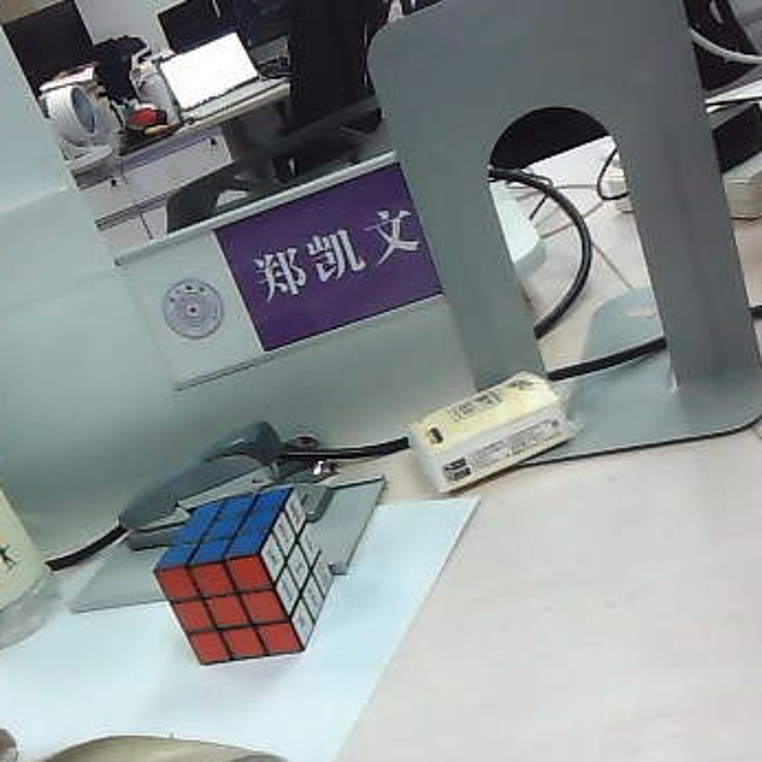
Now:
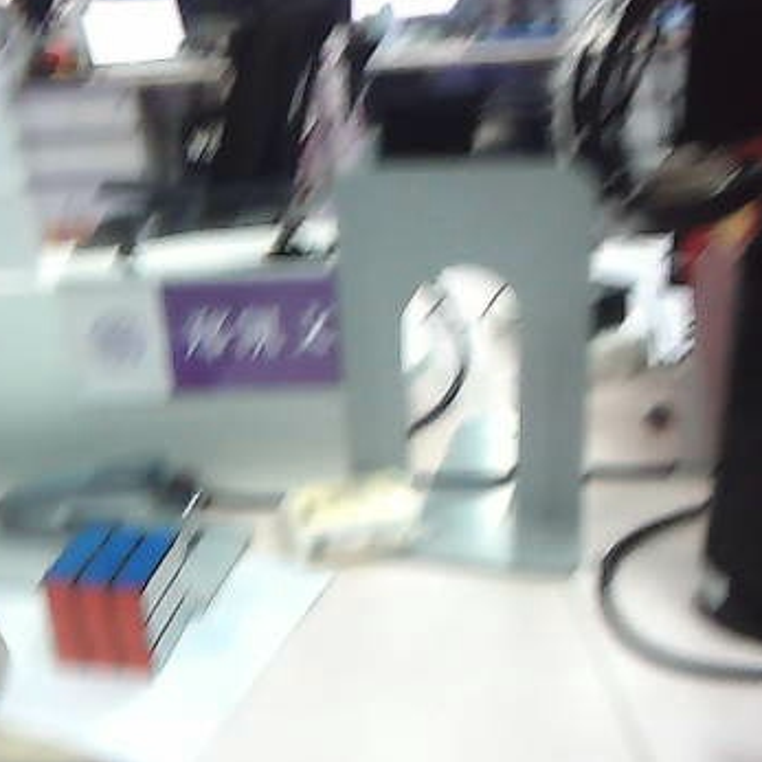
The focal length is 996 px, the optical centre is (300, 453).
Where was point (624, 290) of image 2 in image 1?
[750, 108]
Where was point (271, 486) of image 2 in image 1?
[396, 426]
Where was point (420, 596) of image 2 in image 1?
[584, 492]
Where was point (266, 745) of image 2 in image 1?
[435, 690]
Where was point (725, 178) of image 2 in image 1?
out of view
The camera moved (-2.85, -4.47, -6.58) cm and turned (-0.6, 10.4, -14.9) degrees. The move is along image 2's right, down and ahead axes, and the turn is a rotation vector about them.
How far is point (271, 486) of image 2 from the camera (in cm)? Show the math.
Same point in image 1: (396, 426)
Lens distortion: small
Without the rotation = (396, 426) rotated by (0.6, -10.4, 14.9) degrees = (222, 418)
Disparity in y = 418 - 486 = -68 px
Pixels from centre = 418 - 453 = -35 px
Depth = (focal length * move down - pixels from centre * move ahead) / disparity = (996 * (-4.47) - (-35) * (-6.58)) / (-68) = (-4452.12 - 230.3) / (-68) = -4682.42 / (-68) = 68.9 cm
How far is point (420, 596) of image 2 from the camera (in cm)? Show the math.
Same point in image 1: (584, 492)
Lens distortion: small
Without the rotation = (584, 492) rotated by (0.6, -10.4, 14.9) degrees = (381, 527)
Disparity in y = 527 - 596 = -69 px
Pixels from centre = 527 - 453 = 74 px
Depth = (focal length * move down - pixels from centre * move ahead) / disparity = (996 * (-4.47) - 74 * (-6.58)) / (-69) = (-4452.12 - (-486.92)) / (-69) = -3965.2 / (-69) = 57.5 cm
